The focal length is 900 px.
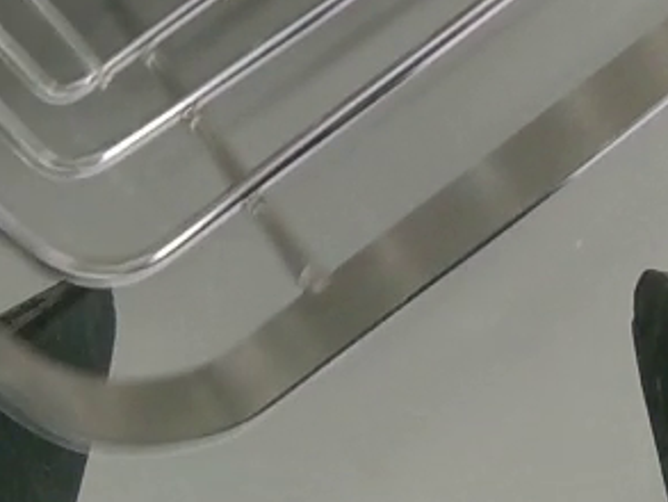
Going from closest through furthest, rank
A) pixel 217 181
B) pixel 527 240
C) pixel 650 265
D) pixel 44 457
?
pixel 44 457 → pixel 217 181 → pixel 527 240 → pixel 650 265

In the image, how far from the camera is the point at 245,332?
251mm

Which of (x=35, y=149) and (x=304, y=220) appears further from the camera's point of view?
(x=304, y=220)

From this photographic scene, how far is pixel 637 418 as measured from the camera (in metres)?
0.338

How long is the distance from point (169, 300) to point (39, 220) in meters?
0.041

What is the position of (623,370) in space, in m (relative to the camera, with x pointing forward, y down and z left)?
(0.322, 0.043, -0.105)

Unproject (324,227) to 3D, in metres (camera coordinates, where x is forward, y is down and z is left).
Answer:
(0.244, -0.007, 0.002)

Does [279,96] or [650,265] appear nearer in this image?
[279,96]

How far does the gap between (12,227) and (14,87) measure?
1.32 inches

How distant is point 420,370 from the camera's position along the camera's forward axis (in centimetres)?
28.3

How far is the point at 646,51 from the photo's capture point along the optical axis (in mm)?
257

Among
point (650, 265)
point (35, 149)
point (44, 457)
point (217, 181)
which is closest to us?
point (44, 457)

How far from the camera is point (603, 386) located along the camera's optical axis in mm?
322

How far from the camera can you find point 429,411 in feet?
0.965

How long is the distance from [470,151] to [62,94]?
11.1 centimetres

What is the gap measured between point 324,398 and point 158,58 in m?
0.118

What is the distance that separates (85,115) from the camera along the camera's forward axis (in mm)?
205

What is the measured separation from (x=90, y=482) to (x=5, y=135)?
10.5 centimetres

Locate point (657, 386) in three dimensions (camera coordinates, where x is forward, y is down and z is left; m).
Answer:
(0.137, 0.021, -0.050)

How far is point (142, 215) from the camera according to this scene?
0.731ft

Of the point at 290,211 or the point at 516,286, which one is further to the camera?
the point at 516,286

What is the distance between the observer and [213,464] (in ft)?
0.885
